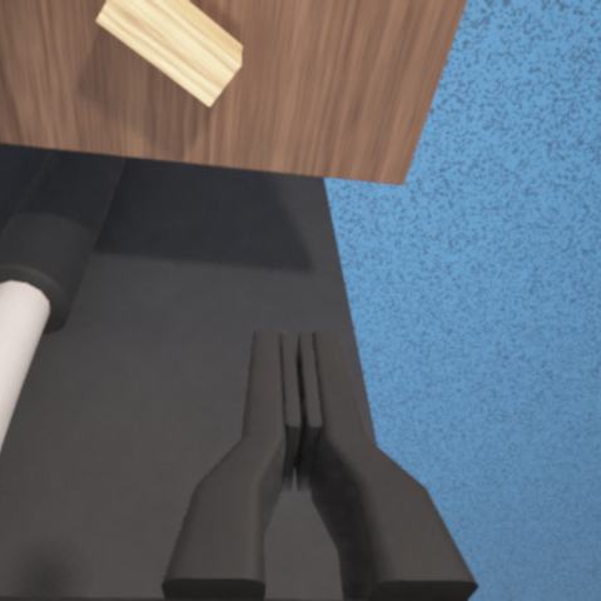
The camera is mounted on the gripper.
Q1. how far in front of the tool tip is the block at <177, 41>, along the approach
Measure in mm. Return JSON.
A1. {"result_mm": 286}

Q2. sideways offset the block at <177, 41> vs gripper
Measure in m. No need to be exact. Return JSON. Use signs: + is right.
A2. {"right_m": -0.05}

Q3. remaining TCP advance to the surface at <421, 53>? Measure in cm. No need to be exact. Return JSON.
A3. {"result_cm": 32}

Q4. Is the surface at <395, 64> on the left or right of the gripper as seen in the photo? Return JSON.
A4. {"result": "right"}

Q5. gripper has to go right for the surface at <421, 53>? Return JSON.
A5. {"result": true}

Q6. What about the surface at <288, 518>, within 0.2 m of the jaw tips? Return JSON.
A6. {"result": false}

